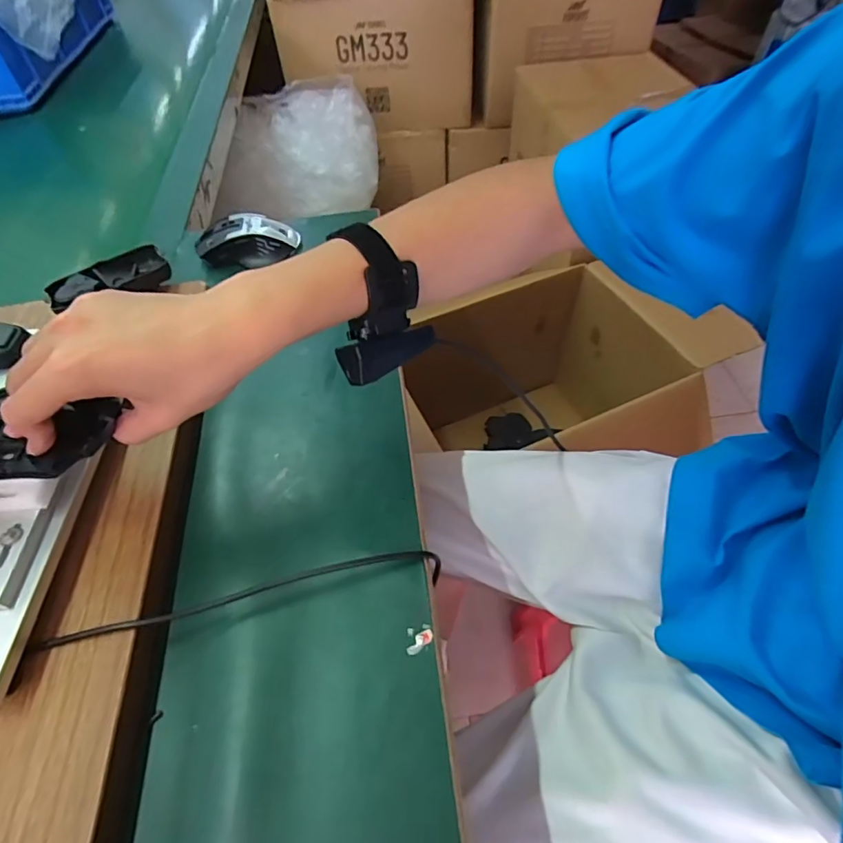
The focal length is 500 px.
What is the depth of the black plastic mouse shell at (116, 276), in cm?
50.1
